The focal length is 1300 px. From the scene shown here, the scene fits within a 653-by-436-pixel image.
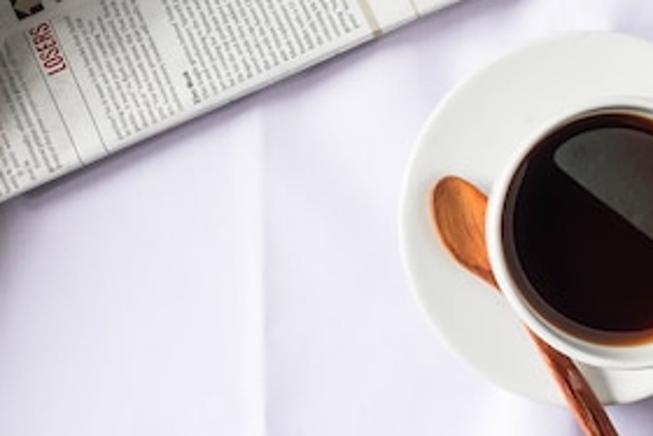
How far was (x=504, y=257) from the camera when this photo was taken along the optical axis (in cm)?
52

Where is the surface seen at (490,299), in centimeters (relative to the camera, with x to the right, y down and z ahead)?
(7, 3, 55)

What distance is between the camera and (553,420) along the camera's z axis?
22.3 inches

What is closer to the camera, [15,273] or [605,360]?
[605,360]

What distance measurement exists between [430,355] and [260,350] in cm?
8

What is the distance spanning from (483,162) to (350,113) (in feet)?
0.23

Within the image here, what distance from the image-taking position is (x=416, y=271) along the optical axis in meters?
0.55

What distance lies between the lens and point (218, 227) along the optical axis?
0.59 metres

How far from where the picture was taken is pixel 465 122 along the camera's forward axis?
545mm

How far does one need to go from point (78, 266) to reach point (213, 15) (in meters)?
0.13

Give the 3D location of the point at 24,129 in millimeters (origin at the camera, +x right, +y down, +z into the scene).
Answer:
(-136, -40, 586)

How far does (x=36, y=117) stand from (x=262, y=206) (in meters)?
0.11

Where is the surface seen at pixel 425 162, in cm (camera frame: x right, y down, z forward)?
(4, -2, 55)

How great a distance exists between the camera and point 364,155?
22.9 inches

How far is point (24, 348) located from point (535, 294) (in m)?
0.23

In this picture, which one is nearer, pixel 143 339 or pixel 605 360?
pixel 605 360

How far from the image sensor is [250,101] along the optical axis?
0.59m

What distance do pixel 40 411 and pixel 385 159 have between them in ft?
0.63

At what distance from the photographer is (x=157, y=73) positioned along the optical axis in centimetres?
58

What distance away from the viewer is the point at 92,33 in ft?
1.92
